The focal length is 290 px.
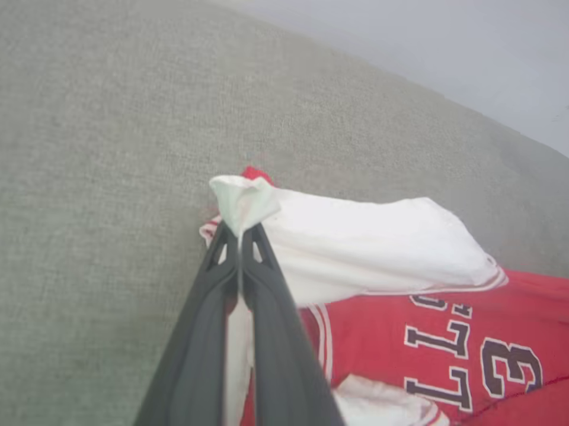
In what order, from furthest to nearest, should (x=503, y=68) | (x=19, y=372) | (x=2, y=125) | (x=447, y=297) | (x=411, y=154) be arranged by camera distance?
(x=503, y=68)
(x=411, y=154)
(x=447, y=297)
(x=2, y=125)
(x=19, y=372)

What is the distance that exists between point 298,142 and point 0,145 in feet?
0.662

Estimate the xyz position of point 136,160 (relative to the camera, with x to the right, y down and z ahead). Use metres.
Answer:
(-0.096, -0.034, 0.177)

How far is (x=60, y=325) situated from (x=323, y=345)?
0.145 m

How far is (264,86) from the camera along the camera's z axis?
256mm

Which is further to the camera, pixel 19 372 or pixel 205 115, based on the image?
pixel 205 115

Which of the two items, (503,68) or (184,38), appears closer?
(184,38)

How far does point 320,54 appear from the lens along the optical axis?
0.328m

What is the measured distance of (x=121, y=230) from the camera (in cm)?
15.8

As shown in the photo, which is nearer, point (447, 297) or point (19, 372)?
point (19, 372)

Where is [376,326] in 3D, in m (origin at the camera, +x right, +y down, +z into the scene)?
(0.062, 0.078, 0.208)

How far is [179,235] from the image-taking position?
0.562 ft

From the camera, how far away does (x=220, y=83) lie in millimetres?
236

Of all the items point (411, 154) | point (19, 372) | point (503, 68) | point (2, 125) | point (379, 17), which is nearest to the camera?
point (19, 372)

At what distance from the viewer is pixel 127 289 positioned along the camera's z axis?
150 mm

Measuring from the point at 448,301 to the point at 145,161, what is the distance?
0.254 m

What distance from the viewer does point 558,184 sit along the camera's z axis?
0.455 m

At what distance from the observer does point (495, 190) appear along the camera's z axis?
1.149 ft

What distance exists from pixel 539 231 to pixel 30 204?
48.7 centimetres

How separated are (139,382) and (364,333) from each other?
0.457 ft

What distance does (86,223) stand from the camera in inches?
5.96

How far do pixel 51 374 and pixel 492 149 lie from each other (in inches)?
19.51

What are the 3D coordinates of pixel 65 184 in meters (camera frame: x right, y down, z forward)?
(-0.127, -0.017, 0.154)
